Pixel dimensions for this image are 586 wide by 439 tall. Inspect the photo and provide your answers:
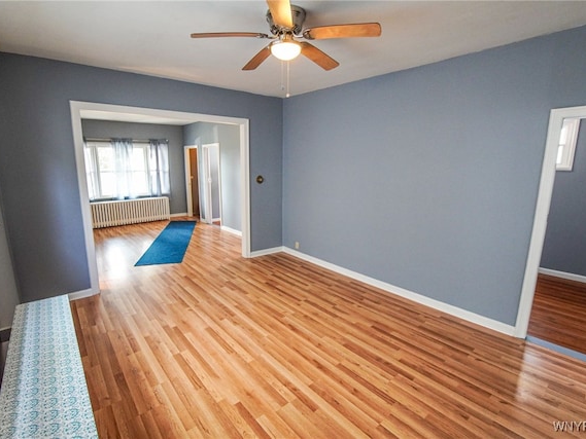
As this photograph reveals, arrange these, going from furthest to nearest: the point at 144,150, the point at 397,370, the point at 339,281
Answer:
the point at 144,150 → the point at 339,281 → the point at 397,370

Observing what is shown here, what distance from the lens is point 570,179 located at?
4087mm

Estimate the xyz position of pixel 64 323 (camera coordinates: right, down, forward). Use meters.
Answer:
(-1.68, 0.77, 2.04)

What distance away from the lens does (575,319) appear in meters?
3.08

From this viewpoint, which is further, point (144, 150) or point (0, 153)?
point (144, 150)

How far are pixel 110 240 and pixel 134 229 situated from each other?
3.22 feet

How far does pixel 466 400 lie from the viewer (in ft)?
6.50

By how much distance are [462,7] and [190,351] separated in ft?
10.8

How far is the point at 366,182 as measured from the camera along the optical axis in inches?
148

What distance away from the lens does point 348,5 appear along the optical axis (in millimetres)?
1905

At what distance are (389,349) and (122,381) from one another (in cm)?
216

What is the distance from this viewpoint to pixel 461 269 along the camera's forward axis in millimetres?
3000

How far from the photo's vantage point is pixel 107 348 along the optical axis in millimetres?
2416

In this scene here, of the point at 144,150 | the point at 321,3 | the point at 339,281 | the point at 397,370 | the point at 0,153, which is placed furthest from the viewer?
the point at 144,150

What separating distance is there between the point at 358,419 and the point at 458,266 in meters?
1.95

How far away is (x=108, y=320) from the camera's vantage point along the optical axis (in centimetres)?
285

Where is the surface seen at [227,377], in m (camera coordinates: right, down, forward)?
(-0.50, 1.20, 2.13)

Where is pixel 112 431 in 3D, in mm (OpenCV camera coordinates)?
(-1083, 1273, 1669)

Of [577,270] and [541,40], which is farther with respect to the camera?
[577,270]

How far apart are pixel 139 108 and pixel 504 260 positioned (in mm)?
4302

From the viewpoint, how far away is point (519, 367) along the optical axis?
7.61ft

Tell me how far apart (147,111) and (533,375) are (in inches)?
183

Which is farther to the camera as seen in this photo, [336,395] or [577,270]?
[577,270]
